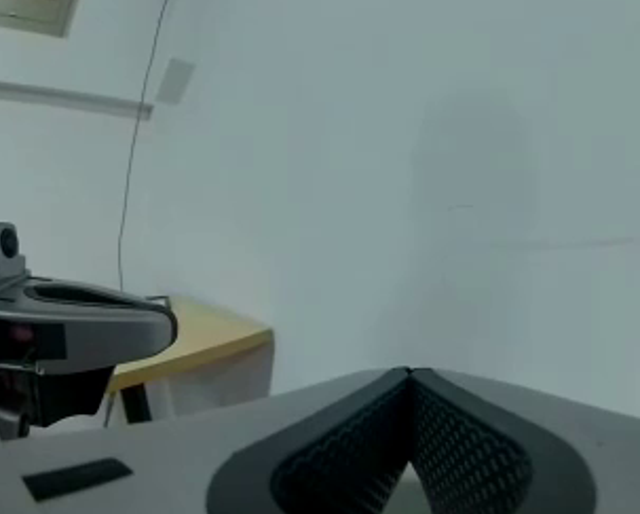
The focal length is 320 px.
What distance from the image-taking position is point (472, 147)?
0.462m

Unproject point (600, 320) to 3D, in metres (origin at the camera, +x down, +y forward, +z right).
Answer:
(0.112, 0.349, 0.397)

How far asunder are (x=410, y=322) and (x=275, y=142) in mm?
565

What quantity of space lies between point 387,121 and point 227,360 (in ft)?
3.079

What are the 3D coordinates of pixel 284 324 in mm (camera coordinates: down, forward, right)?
(178, 874, -97)

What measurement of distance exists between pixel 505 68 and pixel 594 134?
0.183 m

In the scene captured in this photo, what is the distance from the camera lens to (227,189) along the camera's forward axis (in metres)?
1.011

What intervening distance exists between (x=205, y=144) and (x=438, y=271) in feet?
3.052

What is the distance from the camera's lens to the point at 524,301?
432 mm

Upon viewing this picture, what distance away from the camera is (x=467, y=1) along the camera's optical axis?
0.415 meters

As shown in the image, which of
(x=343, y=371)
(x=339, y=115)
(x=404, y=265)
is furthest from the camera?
(x=343, y=371)

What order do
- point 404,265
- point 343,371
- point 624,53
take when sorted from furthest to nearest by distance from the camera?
point 343,371 > point 404,265 > point 624,53

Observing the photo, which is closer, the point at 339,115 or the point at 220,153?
the point at 339,115

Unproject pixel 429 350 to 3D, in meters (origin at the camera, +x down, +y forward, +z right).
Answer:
(0.179, 0.570, 0.196)

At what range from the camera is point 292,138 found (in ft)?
2.545

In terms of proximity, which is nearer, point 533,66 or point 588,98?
point 588,98

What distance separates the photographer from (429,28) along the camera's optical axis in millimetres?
479

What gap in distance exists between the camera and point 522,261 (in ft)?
1.403

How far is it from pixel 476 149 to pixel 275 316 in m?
0.666

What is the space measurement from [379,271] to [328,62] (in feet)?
1.617

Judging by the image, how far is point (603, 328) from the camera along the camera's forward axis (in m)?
0.348

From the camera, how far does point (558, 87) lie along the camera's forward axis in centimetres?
34.1

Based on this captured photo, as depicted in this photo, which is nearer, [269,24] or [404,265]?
[404,265]
